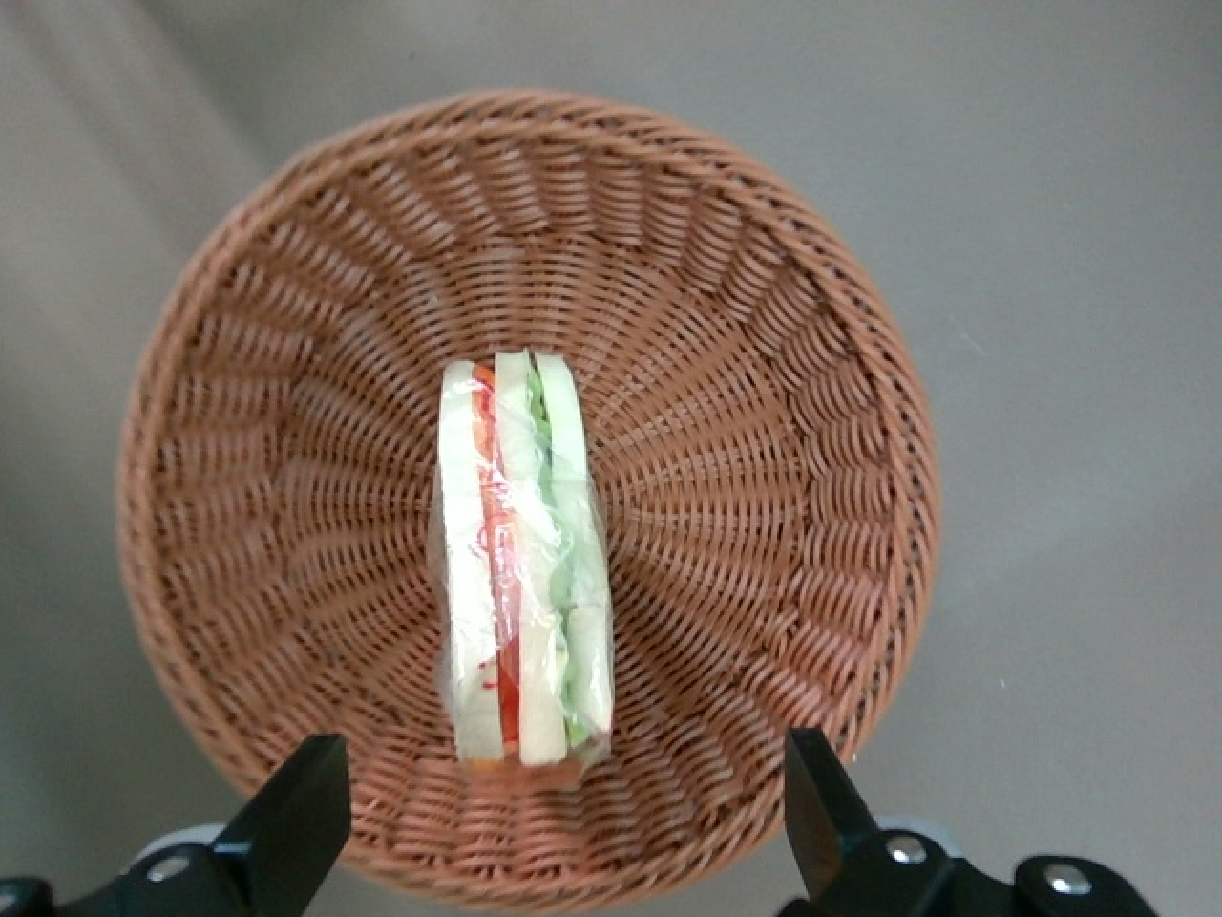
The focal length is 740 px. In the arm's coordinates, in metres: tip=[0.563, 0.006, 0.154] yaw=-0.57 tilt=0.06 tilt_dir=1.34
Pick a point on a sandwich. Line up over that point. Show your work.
Sandwich: at (522, 570)
Going straight down, the gripper lands at: (575, 640)
Error right in the picture ≈ -0.015 m
Error up in the picture ≈ 0.020 m
Picture right, in the arm's axes = (cos(yaw), sin(yaw)) = (cos(-0.57), sin(-0.57)) = (0.842, -0.540)
Picture up, in the arm's axes = (-sin(yaw), cos(yaw)) = (0.540, 0.842)
Move = error right × picture right + error up × picture up = -0.015 × (0.842, -0.540) + 0.020 × (0.540, 0.842) = (-0.002, 0.025) m
New position = tip + move = (0.563, 0.006) + (-0.002, 0.025) = (0.561, 0.031) m
Distance to move = √((-0.002)² + 0.025²) = 0.025 m
Already lined up (within 0.02 m)? 0.025 ≥ 0.02, so no
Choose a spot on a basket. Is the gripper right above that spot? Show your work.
Basket: at (764, 362)
Going straight down, the gripper lands at: (575, 640)
Error right in the picture ≈ 0.067 m
Error up in the picture ≈ 0.080 m
Picture right, in the arm's axes = (cos(yaw), sin(yaw)) = (cos(-0.57), sin(-0.57)) = (0.842, -0.540)
Picture up, in the arm's axes = (-sin(yaw), cos(yaw)) = (0.540, 0.842)
Move = error right × picture right + error up × picture up = 0.067 × (0.842, -0.540) + 0.080 × (0.540, 0.842) = (0.100, 0.031) m
New position = tip + move = (0.563, 0.006) + (0.100, 0.031) = (0.663, 0.037) m
Distance to move = √(0.100² + 0.031²) = 0.105 m
Lined up (within 0.02 m)? 0.105 ≥ 0.02, so no
